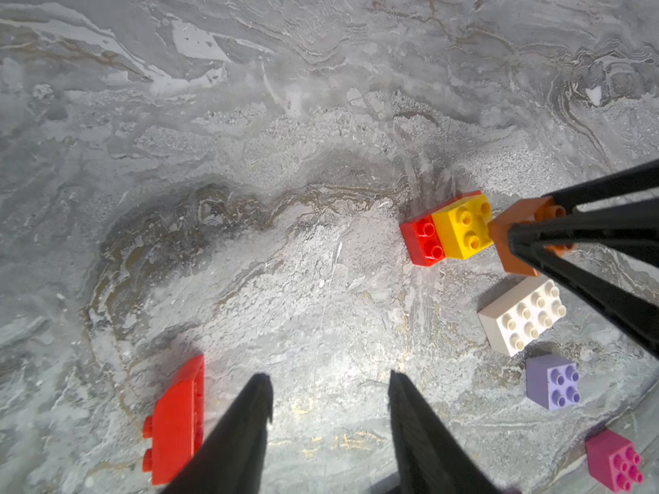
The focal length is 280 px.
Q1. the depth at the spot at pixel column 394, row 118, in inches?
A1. 8.1 in

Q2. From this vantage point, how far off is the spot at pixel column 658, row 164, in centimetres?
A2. 12.7 cm

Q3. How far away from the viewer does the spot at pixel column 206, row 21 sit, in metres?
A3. 0.171 m

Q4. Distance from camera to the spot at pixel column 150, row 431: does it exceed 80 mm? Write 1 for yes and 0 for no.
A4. 1

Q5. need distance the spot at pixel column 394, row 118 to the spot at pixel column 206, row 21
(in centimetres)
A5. 13.9 cm

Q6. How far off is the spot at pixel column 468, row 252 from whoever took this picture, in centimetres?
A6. 18.3 cm

